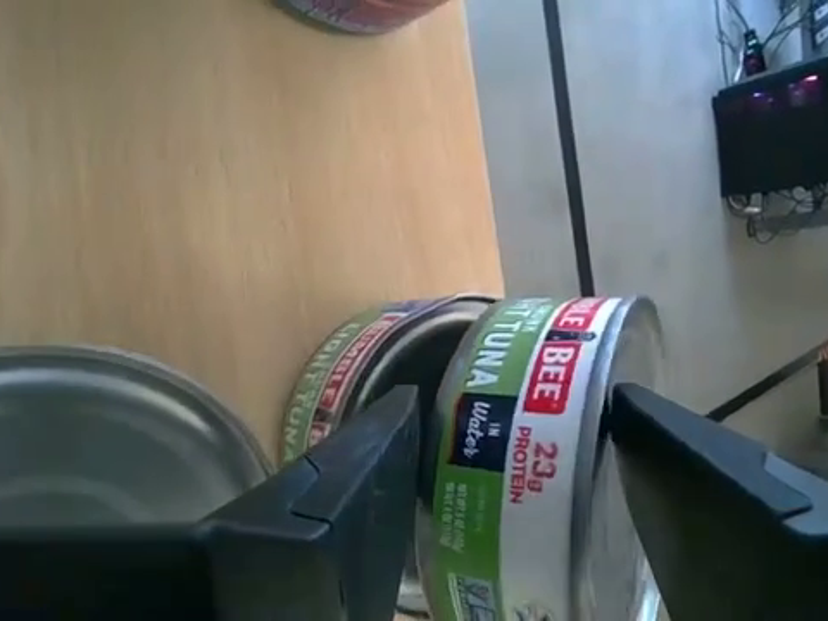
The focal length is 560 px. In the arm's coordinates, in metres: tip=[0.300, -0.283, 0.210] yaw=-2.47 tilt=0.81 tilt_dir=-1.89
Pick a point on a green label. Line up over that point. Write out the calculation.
Green label: at (466, 595)
Spot straight below the gripper: (527, 407)
Gap right in the image ~ -0.014 m
Gap up in the image ~ -0.032 m
Image right, in the arm's axes = (cos(yaw), sin(yaw)) = (cos(-2.47), sin(-2.47)) = (-0.783, -0.622)
Image up, in the arm's axes = (-sin(yaw), cos(yaw)) = (0.622, -0.783)
Move = gap right * image right + gap up * image up = -0.014 * (-0.783, -0.622) + (-0.032) * (0.622, -0.783) = (-0.009, 0.034) m
Target = tip + move = (0.300, -0.283) + (-0.009, 0.034) = (0.291, -0.249) m
Length of the move = sqrt((-0.009)**2 + 0.034**2) = 0.035 m
Lined up before moving (within 0.02 m)? 0.035 >= 0.02, so no
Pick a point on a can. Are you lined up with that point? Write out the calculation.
Can: at (532, 554)
Spot straight below the gripper: (527, 407)
Gap right in the image ~ -0.010 m
Gap up in the image ~ -0.023 m
Image right, in the arm's axes = (cos(yaw), sin(yaw)) = (cos(-2.47), sin(-2.47)) = (-0.783, -0.622)
Image up, in the arm's axes = (-sin(yaw), cos(yaw)) = (0.622, -0.783)
Move = gap right * image right + gap up * image up = -0.010 * (-0.783, -0.622) + (-0.023) * (0.622, -0.783) = (-0.006, 0.024) m
Target = tip + move = (0.300, -0.283) + (-0.006, 0.024) = (0.294, -0.259) m
Length of the move = sqrt((-0.006)**2 + 0.024**2) = 0.025 m
Lined up (within 0.02 m)? 0.025 >= 0.02, so no
